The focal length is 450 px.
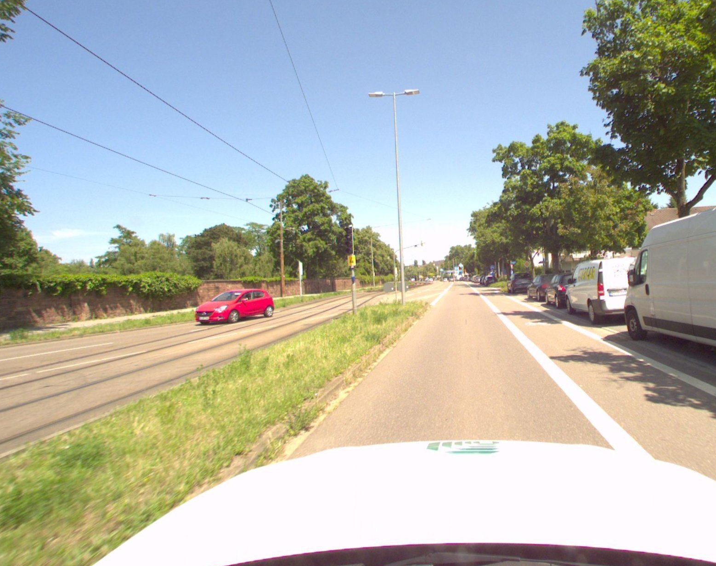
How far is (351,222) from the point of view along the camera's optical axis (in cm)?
6498

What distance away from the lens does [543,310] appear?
17.1 meters

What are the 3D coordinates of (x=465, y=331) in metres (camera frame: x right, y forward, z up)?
(2.98, 11.76, -1.29)

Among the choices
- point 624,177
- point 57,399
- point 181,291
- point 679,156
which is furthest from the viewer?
point 181,291

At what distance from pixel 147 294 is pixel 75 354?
19670mm

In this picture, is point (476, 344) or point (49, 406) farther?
point (476, 344)

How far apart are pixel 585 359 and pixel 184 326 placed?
59.9ft

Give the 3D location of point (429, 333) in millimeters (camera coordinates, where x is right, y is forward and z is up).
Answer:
(1965, 11640, -1320)

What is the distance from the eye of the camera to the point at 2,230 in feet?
70.1

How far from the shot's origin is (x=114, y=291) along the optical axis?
30.2 meters

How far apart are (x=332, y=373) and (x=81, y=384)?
4.97 meters

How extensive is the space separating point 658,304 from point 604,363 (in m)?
2.07

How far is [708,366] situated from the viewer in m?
5.91

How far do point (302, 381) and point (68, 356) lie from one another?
32.3 feet

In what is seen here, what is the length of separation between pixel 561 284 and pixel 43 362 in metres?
16.5

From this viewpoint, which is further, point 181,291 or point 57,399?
point 181,291

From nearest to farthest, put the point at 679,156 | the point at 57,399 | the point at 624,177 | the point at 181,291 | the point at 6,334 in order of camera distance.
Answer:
the point at 57,399 → the point at 679,156 → the point at 624,177 → the point at 6,334 → the point at 181,291

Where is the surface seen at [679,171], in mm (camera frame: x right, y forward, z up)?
(9550, 11413, 3273)

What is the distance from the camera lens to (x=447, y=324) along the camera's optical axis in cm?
1366

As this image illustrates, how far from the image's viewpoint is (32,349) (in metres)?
15.6

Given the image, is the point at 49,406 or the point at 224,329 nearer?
the point at 49,406

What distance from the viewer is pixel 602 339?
358 inches

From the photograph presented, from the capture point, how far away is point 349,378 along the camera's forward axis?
6683 millimetres
